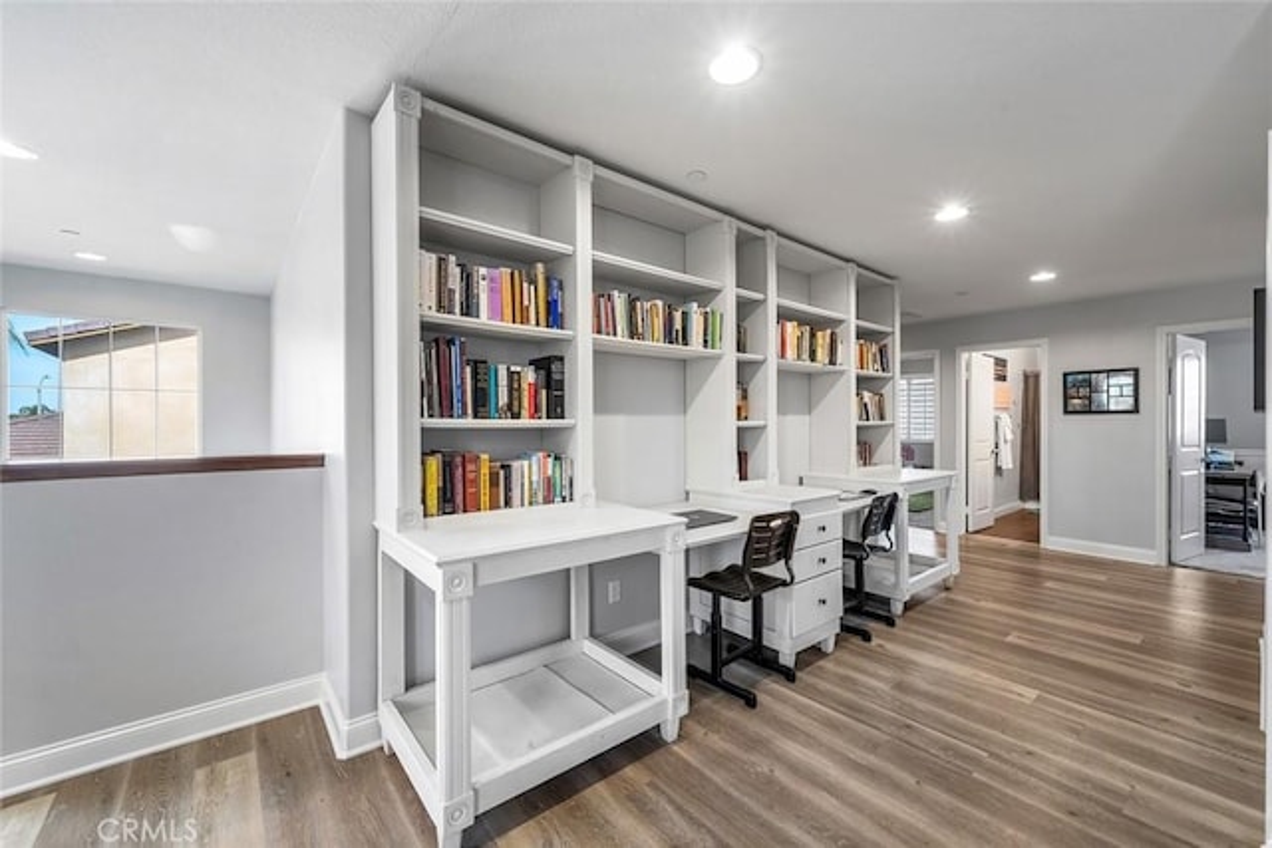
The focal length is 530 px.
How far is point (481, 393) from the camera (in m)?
2.197
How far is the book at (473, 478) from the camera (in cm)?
218.6
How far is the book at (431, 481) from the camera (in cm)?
206.8
